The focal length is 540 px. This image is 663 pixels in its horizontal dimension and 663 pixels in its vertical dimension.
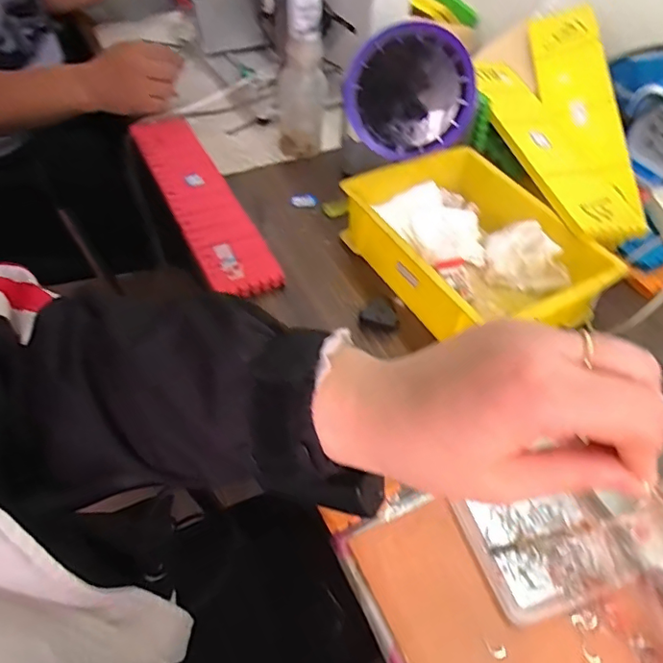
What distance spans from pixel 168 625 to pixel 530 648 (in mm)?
240

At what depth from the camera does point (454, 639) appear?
0.36 metres

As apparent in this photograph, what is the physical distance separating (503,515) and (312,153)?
53.4 cm

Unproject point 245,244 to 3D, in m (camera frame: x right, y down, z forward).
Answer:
(-0.093, -0.094, 0.585)

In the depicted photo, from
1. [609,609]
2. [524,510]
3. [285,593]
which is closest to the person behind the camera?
[609,609]

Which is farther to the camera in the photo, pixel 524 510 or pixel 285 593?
pixel 285 593

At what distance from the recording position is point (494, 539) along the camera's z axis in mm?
397

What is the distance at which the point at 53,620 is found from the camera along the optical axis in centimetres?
25.8

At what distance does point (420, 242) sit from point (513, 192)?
0.375 feet

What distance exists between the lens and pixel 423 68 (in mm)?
620

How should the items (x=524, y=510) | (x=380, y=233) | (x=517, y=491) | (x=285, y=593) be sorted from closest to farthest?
1. (x=517, y=491)
2. (x=524, y=510)
3. (x=285, y=593)
4. (x=380, y=233)

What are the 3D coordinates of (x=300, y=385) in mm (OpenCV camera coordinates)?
(-14, 24, 239)

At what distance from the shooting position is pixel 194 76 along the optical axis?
2.735ft

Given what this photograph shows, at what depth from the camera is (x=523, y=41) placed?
0.78 meters

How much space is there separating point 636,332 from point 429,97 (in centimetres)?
35.1

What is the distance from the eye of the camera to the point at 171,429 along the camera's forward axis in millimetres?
256

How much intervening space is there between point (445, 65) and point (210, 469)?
0.55m

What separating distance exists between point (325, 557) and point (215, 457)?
0.790ft

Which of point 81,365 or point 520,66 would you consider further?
point 520,66

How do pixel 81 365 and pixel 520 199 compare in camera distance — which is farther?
pixel 520 199

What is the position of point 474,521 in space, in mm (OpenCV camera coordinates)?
(106, 141, 402)

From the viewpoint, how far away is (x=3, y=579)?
0.718ft

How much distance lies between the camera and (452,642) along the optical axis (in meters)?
0.36
